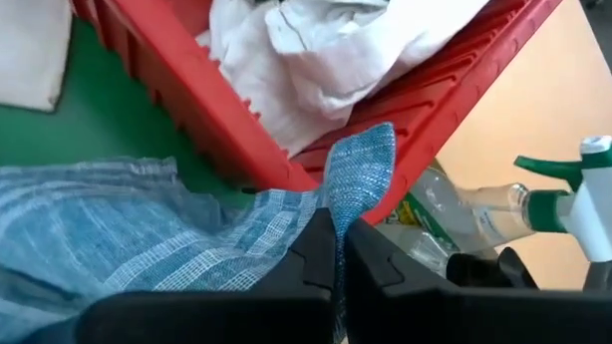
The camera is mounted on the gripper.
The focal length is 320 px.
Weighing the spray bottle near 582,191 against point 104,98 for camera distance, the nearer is the spray bottle near 582,191.
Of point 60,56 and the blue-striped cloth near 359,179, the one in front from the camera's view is the blue-striped cloth near 359,179.
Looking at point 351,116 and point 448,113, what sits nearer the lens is point 448,113.
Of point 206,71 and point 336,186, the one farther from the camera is point 206,71.
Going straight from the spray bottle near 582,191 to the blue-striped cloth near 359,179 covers 211 millimetres.
